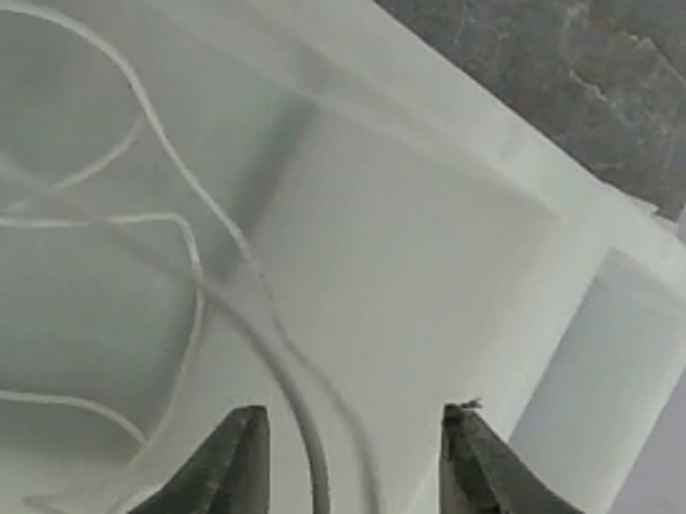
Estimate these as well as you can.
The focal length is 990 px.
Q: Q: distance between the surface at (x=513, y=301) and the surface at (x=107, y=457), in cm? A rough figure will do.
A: 11 centimeters.
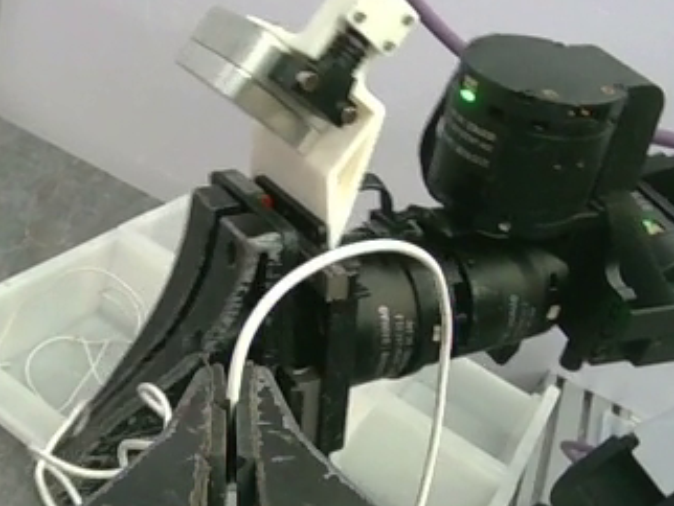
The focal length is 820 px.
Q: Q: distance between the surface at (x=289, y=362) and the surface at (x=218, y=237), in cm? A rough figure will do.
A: 5 centimeters.
